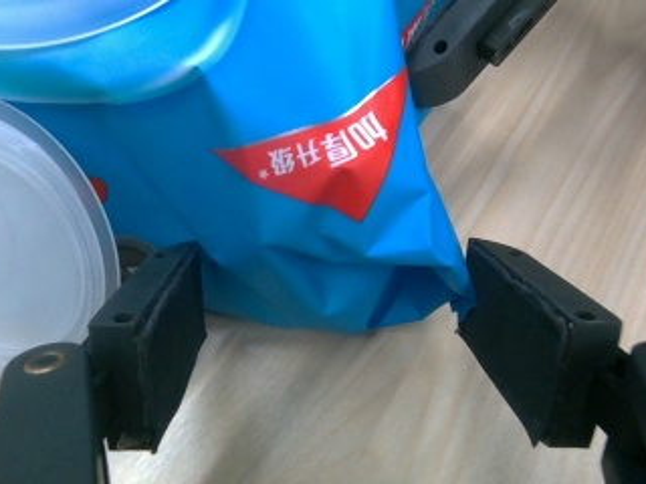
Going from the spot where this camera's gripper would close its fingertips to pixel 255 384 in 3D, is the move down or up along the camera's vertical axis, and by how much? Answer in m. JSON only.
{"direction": "down", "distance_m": 0.032}

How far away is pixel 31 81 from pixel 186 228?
4.0 centimetres

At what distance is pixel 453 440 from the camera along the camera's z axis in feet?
0.380

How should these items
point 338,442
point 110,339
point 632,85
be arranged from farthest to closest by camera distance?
point 632,85 → point 338,442 → point 110,339

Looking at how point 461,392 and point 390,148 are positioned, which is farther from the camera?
point 461,392

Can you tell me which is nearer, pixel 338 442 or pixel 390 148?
pixel 390 148

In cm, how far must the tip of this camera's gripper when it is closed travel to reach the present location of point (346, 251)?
4.0

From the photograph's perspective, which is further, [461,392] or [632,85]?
[632,85]

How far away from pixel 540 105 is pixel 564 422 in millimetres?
141

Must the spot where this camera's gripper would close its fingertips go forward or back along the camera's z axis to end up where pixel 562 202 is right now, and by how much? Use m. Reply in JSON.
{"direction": "forward", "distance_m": 0.041}

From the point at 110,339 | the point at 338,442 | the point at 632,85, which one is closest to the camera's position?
the point at 110,339

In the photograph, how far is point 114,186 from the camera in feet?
0.275

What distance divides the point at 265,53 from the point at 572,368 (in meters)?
0.070

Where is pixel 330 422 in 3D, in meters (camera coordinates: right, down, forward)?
(0.002, 0.048, 0.116)

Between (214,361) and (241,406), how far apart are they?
0.047 ft

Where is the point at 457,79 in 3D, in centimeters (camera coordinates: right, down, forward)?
(3.1, -3.8, 10.4)

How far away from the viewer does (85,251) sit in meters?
0.086

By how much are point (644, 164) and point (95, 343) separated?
186mm

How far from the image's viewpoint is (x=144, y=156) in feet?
0.277

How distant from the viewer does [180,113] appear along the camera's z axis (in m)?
0.078

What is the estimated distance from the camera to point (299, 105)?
76mm

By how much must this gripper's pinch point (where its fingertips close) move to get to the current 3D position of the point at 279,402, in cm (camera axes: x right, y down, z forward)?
(-1.3, 3.6, 0.4)

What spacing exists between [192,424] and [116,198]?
0.208ft

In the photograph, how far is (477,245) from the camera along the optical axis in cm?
9.1

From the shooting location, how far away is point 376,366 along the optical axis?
124 mm

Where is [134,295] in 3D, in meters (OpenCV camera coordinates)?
(-0.031, 0.009, 0.069)

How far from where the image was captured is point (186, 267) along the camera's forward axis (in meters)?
0.080
